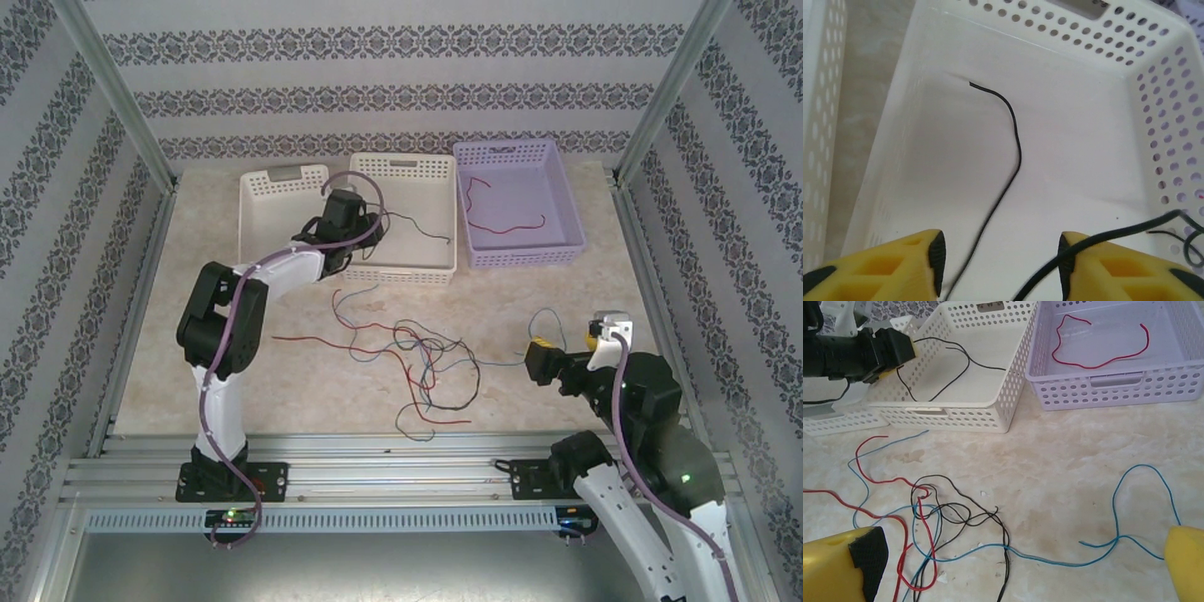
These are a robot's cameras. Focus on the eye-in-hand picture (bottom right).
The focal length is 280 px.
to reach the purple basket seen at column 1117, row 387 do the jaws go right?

Yep

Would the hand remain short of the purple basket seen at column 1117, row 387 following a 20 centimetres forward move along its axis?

Yep

